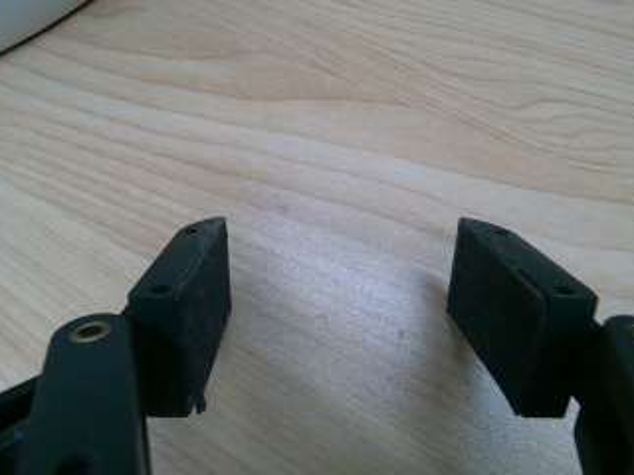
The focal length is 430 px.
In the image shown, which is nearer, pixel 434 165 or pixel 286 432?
pixel 286 432

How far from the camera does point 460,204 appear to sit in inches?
4.88

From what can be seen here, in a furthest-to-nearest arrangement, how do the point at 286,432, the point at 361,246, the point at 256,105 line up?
the point at 256,105
the point at 361,246
the point at 286,432

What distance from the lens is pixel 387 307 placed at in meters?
0.108

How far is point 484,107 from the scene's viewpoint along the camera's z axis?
0.470 feet

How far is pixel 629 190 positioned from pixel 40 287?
16.6 centimetres

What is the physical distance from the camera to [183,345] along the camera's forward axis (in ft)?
0.217

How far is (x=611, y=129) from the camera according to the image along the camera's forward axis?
140 millimetres

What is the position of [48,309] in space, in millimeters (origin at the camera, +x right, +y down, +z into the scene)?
(-67, 18, 105)

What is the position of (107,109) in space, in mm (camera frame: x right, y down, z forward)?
(-68, -42, 139)

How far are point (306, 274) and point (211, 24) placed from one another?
0.109 metres

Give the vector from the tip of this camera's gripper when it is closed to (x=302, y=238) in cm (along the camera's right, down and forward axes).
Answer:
(-1.0, -0.6, 0.5)

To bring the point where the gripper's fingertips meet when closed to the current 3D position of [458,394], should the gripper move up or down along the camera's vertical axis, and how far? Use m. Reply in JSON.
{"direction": "down", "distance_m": 0.029}

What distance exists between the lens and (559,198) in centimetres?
12.6

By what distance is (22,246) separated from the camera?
4.48 inches

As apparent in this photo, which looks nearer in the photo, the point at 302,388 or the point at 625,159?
the point at 302,388

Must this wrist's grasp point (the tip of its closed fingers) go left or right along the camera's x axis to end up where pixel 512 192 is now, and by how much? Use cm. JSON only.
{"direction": "right", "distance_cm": 5.1}

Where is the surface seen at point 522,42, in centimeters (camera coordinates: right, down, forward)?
(7.6, -7.2, 16.0)

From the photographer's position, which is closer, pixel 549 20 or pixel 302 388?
pixel 302 388

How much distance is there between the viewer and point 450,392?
98 mm

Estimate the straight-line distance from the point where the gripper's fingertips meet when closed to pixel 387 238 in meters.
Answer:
0.015

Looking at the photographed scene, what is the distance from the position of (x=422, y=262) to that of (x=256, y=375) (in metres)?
0.051

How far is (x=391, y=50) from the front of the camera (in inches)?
6.14

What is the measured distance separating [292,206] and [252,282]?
0.082ft

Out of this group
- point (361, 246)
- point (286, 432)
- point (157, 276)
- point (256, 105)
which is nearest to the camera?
point (157, 276)

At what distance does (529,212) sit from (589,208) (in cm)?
1.8

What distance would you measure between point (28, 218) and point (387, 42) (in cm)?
13.2
